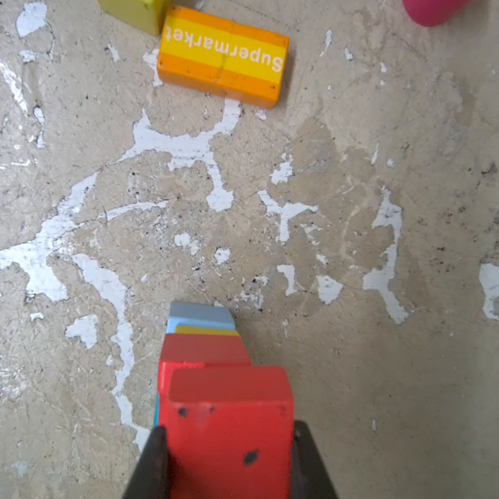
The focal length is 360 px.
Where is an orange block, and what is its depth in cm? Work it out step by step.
Position in the image: (218, 56)
Edge pixels: (161, 40), (283, 73)
Size in the image = sqrt((283 - 161)^2 + (73 - 40)^2) = 126 px
Real size: about 5.8 cm
Depth = focal length * real size / size in the image = 360 * 5.8 / 126 = 16.6 cm
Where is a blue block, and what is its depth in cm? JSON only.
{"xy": [207, 317], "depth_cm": 16.2}
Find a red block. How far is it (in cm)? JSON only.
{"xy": [229, 407], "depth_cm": 8.1}
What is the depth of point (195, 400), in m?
0.082
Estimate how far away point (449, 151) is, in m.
0.195
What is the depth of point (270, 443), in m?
0.083
